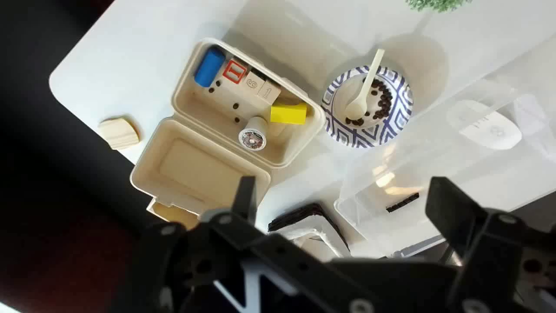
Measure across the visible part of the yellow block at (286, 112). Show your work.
True size ~ 6.0 cm
Edges: (270, 112), (305, 113)
Size in the image = sqrt((305 - 270)**2 + (113 - 112)**2) = 35 px
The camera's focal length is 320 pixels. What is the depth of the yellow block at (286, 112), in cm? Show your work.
Depth = focal length * true size / size in the image = 320 * 6.0 / 35 = 54.9 cm
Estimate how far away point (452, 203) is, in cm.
13.8
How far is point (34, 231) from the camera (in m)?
0.961
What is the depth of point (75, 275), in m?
1.018
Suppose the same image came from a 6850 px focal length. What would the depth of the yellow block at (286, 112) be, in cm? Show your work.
Depth = focal length * true size / size in the image = 6850 * 6.0 / 35 = 1174.3 cm
